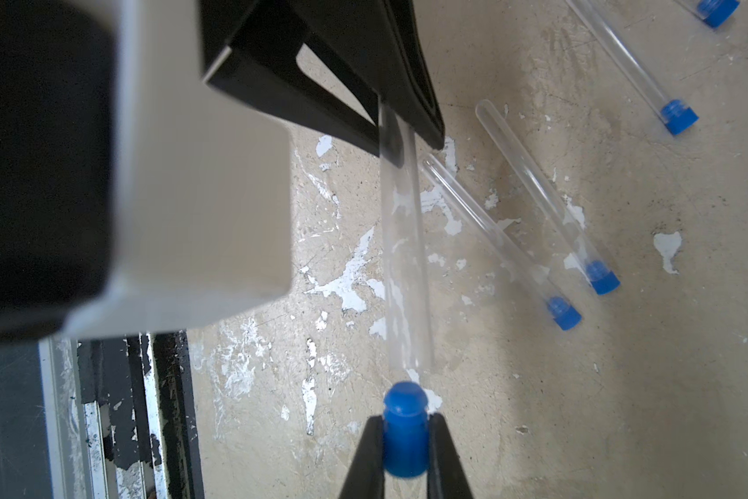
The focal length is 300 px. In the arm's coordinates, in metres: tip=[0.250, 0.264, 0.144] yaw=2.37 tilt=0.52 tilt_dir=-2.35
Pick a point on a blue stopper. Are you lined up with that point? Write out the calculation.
Blue stopper: at (405, 453)
Going straight down, the gripper lands at: (402, 434)
Gap right in the image: about 0.001 m
Gap up in the image: about 0.001 m
Image right, in the arm's axes = (cos(yaw), sin(yaw)) = (cos(2.37), sin(2.37)) = (-0.717, 0.697)
Image up, in the arm's axes = (-sin(yaw), cos(yaw)) = (-0.697, -0.717)
Move = gap right * image right + gap up * image up = 0.001 * (-0.717, 0.697) + 0.001 * (-0.697, -0.717) = (-0.001, 0.000) m
Goal = tip + move = (0.250, 0.264) + (-0.001, 0.000) = (0.249, 0.264) m
Distance to move = sqrt((-0.001)^2 + 0.000^2) = 0.001 m
Lined up (within 0.02 m)? 0.001 < 0.02, so yes
